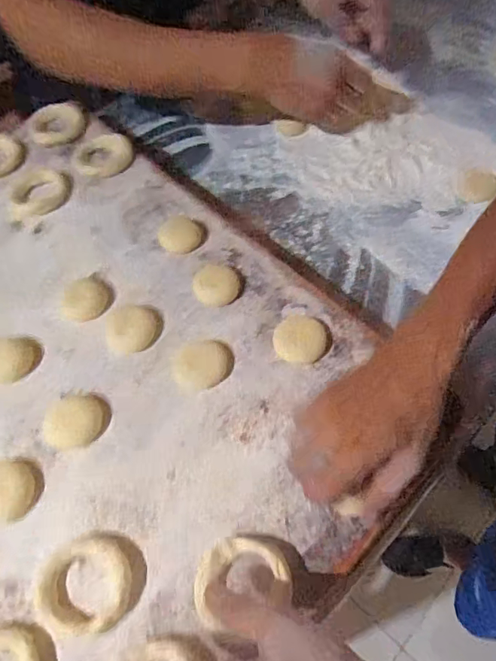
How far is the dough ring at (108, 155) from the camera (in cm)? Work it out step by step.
Edge pixels: (74, 155), (135, 155)
Real size ~ 7.0 cm
Size in the image = 135 - 74 = 61 px
Focal length ~ 460 px
Depth = focal length * real size / size in the image = 460 * 7.0 / 61 = 52.8 cm
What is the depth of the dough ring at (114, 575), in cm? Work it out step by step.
Edge pixels: (83, 536), (83, 635)
Real size ~ 7.0 cm
Size in the image = 635 - 536 = 99 px
Depth = focal length * real size / size in the image = 460 * 7.0 / 99 = 32.5 cm
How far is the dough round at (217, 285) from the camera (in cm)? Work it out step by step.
Edge pixels: (192, 285), (243, 285)
Real size ~ 4.9 cm
Size in the image = 243 - 192 = 51 px
Depth = focal length * real size / size in the image = 460 * 4.9 / 51 = 44.2 cm
